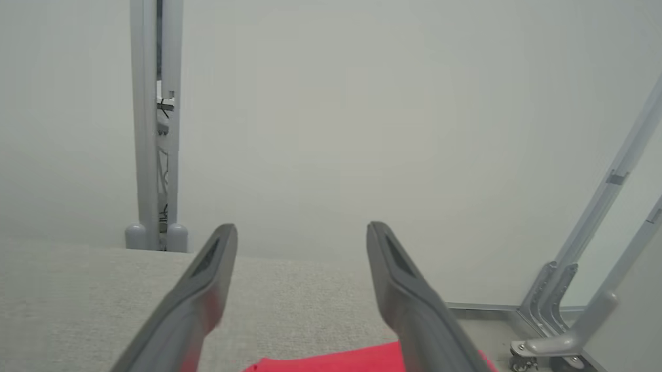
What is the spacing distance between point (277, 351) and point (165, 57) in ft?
1.641

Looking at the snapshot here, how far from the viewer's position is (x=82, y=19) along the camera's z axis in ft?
1.538

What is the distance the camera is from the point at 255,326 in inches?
10.83

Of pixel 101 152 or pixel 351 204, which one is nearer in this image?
pixel 101 152

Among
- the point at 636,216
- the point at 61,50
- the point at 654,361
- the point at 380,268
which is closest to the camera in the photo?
the point at 380,268

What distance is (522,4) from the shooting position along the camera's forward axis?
0.617m

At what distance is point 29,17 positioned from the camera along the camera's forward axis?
448 mm

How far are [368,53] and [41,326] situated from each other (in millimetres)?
581

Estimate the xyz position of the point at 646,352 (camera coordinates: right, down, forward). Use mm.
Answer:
(622, 329, 646)

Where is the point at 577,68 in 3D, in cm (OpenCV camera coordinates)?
(48.4, -23.1, 68.0)

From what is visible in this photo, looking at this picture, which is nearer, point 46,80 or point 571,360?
point 46,80

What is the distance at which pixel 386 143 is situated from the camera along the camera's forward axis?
0.656 metres

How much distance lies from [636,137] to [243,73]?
0.839 m

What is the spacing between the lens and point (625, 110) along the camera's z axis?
733 millimetres

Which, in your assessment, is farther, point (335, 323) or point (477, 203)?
point (477, 203)

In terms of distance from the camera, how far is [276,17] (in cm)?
53.8

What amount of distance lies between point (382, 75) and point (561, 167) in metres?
0.471

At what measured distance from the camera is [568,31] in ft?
2.137

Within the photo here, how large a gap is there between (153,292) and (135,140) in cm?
36.8

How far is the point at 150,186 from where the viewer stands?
58.1 centimetres

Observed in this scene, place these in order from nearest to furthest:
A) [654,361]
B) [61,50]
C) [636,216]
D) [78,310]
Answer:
[78,310] < [61,50] < [654,361] < [636,216]

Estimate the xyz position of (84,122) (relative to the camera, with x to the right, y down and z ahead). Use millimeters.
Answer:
(-422, -110, 514)

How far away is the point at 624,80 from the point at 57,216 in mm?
1159
